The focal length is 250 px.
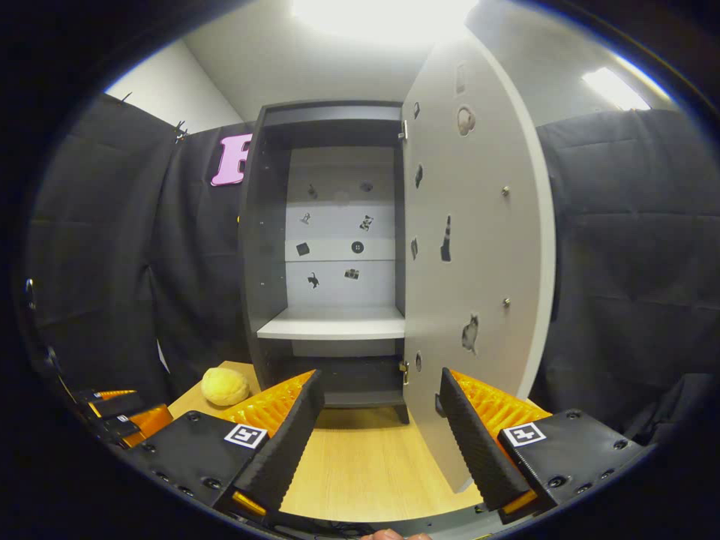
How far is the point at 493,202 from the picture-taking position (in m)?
0.167

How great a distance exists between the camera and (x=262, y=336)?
0.484 m

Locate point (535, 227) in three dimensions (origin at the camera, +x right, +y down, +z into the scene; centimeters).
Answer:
(11.0, -3.1, 11.9)

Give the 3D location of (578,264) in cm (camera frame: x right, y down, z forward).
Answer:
(89.7, -3.5, 68.7)

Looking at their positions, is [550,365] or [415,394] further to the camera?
[550,365]

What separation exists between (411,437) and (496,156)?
2.185 ft

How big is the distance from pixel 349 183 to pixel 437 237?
0.532 meters

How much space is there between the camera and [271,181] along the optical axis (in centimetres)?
57.7

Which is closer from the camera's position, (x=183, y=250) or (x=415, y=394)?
(x=415, y=394)

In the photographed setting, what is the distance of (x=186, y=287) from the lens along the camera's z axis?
0.775 meters

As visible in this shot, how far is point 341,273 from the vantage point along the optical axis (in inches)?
29.59

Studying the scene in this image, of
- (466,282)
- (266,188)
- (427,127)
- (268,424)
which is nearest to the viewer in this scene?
(268,424)

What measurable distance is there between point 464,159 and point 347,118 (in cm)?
42.7

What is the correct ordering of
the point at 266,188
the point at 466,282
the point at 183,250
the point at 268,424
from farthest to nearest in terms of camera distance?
1. the point at 183,250
2. the point at 266,188
3. the point at 466,282
4. the point at 268,424

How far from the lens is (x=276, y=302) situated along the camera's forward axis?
0.631 metres

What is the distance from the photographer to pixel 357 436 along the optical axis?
480 millimetres

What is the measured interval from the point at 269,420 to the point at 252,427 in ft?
0.054

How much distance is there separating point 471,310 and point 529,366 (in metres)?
0.096

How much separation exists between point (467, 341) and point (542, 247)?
0.141 metres

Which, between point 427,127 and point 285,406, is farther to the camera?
point 427,127

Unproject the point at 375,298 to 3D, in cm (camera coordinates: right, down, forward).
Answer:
(4.9, 10.2, 76.2)

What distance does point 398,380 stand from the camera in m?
0.582

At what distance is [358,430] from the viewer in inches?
19.81
